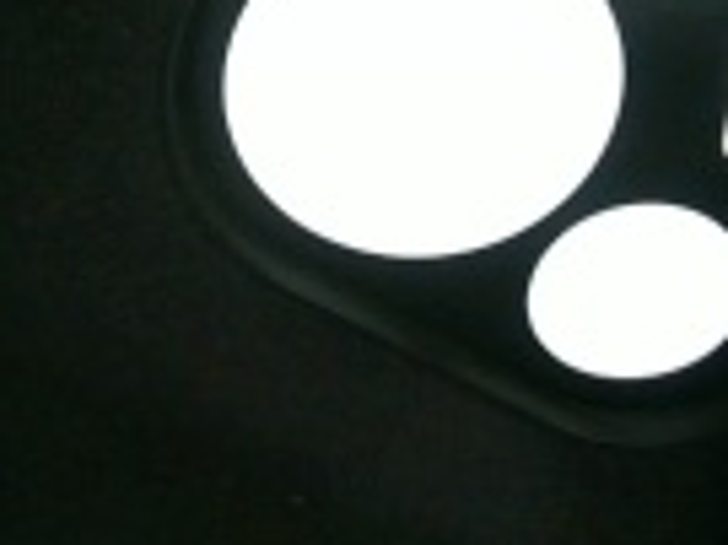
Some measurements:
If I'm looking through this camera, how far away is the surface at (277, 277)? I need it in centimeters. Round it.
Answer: 8 centimeters
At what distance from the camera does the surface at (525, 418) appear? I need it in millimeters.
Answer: 90 millimeters
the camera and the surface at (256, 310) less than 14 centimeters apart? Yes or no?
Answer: yes
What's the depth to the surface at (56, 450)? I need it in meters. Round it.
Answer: 0.09 meters
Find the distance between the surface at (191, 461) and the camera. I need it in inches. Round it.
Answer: 4 inches
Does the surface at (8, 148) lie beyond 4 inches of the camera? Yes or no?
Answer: no
